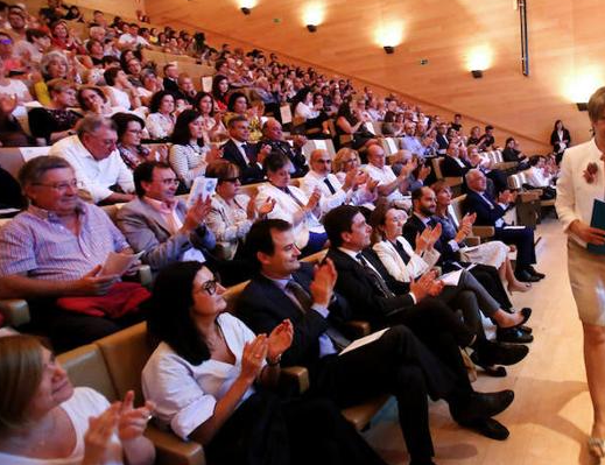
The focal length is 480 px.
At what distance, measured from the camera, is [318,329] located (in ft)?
4.94

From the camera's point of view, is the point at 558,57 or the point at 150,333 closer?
the point at 150,333

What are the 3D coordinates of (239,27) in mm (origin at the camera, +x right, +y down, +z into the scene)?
(-1404, -4600, 10834)

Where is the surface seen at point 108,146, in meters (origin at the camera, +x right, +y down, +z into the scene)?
(-0.94, -0.42, 2.37)

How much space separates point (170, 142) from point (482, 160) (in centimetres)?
369

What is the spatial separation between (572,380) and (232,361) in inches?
59.3

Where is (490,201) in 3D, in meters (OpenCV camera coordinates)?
(1.45, -0.24, 3.63)

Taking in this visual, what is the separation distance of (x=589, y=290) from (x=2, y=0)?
7.45 meters

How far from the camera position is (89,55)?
534 cm

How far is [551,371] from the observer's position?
2058mm

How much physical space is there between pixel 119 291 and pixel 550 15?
827 cm

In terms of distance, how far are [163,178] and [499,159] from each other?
229 inches

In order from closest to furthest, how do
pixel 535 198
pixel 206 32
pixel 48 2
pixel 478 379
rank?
pixel 478 379 → pixel 535 198 → pixel 48 2 → pixel 206 32

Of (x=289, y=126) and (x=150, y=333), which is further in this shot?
(x=289, y=126)

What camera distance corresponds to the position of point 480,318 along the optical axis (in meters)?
2.10

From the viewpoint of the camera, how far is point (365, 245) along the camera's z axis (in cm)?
202

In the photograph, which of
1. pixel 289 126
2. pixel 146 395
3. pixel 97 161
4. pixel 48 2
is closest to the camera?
pixel 146 395

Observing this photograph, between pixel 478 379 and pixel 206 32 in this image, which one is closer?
pixel 478 379

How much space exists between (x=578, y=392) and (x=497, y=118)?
739 centimetres

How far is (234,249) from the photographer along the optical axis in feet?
8.00

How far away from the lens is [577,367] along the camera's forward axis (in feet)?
6.77

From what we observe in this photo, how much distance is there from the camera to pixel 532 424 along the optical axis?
170 cm

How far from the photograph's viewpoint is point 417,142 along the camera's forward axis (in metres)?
6.18
